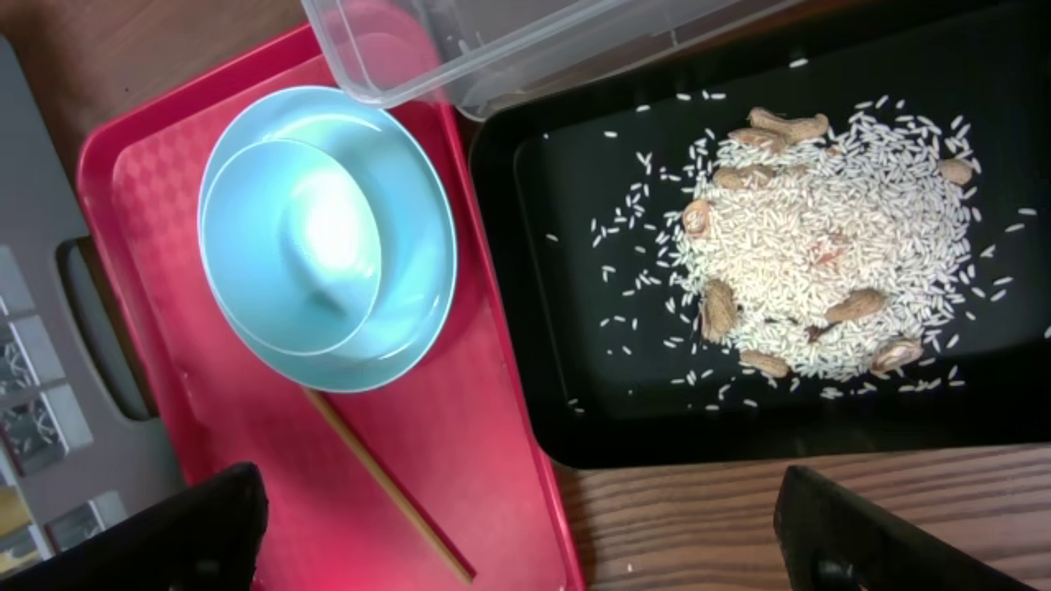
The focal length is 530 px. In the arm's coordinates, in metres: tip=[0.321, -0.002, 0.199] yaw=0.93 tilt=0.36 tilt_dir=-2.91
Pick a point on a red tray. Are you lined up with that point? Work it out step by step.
Red tray: pixel (439, 424)
Going straight down, the gripper lands at: (629, 286)
Gap right in the image ~ -0.116 m
Gap up in the image ~ -0.098 m
Image right, in the arm's axes = (cos(yaw), sin(yaw)) = (cos(0.93), sin(0.93)) = (0.598, 0.802)
Image up, in the arm's axes = (-sin(yaw), cos(yaw)) = (-0.802, 0.598)
Move = gap right * image right + gap up * image up = -0.116 * (0.598, 0.802) + (-0.098) * (-0.802, 0.598) = (0.009, -0.152) m
Goal = tip + move = (0.321, -0.002) + (0.009, -0.152) = (0.330, -0.154) m
Distance to move = sqrt(0.009**2 + (-0.152)**2) = 0.152 m
Lined up (within 0.02 m)? 0.152 >= 0.02, so no
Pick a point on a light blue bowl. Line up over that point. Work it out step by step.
Light blue bowl: pixel (312, 115)
Going straight down, the gripper lands at: (629, 286)
Gap right in the image ~ -0.186 m
Gap up in the image ~ 0.094 m
Image right, in the arm's axes = (cos(yaw), sin(yaw)) = (cos(0.93), sin(0.93)) = (0.598, 0.802)
Image up, in the arm's axes = (-sin(yaw), cos(yaw)) = (-0.802, 0.598)
Move = gap right * image right + gap up * image up = -0.186 * (0.598, 0.802) + 0.094 * (-0.802, 0.598) = (-0.187, -0.093) m
Goal = tip + move = (0.321, -0.002) + (-0.187, -0.093) = (0.134, -0.095) m
Distance to move = sqrt((-0.187)**2 + (-0.093)**2) = 0.209 m
Lined up to begin with (within 0.02 m)? 0.209 >= 0.02, so no
